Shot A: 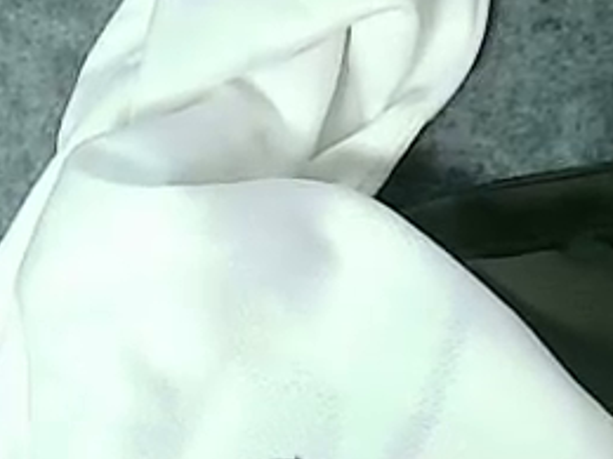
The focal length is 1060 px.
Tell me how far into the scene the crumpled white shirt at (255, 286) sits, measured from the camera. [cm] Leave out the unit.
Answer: 21.3
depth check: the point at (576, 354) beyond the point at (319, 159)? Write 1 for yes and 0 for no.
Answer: 0
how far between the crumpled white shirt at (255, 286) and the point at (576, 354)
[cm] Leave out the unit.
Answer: 6.6
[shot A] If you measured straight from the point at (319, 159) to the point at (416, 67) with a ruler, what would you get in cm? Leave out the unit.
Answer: 2.9
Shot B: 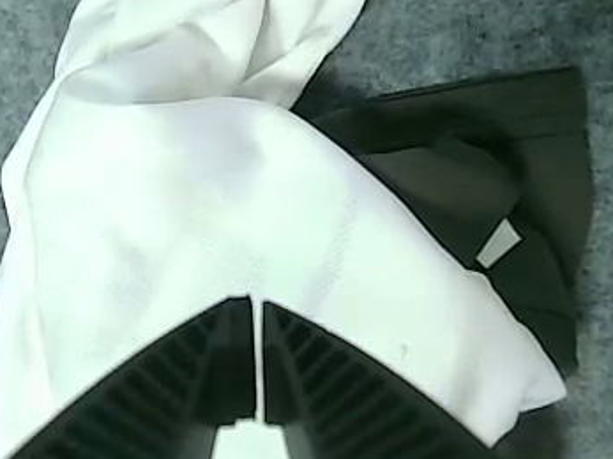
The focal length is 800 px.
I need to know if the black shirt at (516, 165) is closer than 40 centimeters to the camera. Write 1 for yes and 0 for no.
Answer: 1
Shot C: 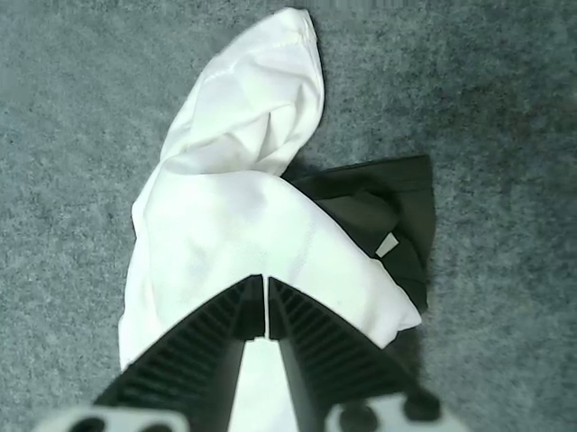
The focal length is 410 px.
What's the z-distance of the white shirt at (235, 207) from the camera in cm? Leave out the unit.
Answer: 21.3
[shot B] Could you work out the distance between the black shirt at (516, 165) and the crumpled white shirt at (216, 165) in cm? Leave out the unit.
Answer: 8.7
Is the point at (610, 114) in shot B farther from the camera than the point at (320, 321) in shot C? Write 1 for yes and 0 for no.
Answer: 1
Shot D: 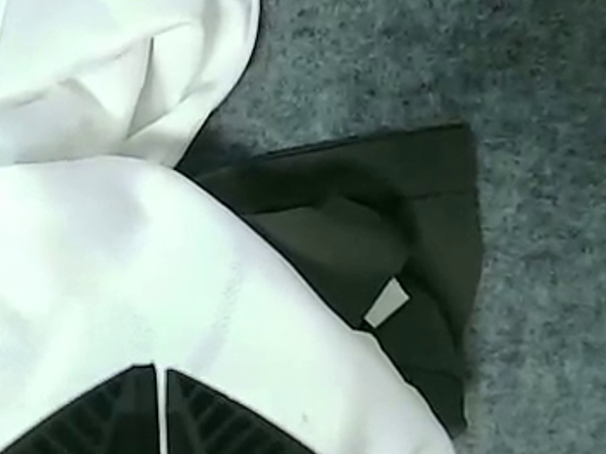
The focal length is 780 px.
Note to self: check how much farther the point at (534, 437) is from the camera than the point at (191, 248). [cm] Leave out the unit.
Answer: 4.2
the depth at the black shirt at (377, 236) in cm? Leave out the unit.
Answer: 21.5
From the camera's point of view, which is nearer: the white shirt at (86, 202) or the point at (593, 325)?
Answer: white shirt at (86, 202)
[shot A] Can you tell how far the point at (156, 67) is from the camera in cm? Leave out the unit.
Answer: 24.0
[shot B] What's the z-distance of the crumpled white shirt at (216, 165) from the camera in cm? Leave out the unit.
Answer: 21.4
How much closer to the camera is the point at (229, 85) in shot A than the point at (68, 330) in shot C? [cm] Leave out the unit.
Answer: 5.8
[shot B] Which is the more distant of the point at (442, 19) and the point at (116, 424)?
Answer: point at (442, 19)
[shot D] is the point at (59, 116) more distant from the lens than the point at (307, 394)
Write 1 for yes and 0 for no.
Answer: 1
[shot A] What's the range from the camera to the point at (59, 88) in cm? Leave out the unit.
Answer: 27.2
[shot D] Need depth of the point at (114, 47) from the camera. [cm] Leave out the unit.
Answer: 21.6
